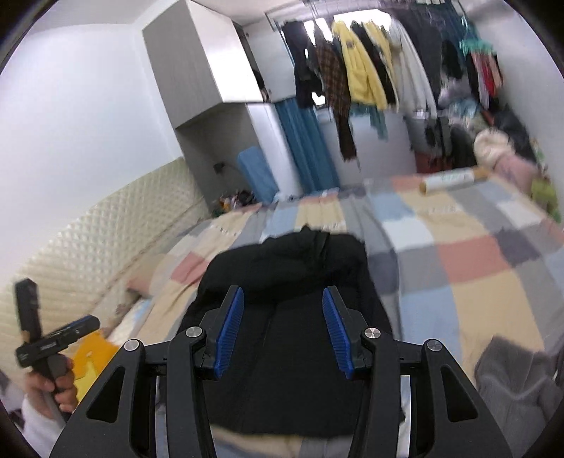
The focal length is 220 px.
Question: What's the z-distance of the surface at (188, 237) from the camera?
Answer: About 42.3 inches.

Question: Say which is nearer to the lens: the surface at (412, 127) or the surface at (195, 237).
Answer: The surface at (195, 237) is closer to the camera.

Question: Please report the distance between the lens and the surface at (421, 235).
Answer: I'd estimate 23.1 inches.

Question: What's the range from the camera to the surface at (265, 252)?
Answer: Roughly 21.9 inches.

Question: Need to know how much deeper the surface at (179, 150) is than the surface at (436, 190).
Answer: Close to 23.9 inches.

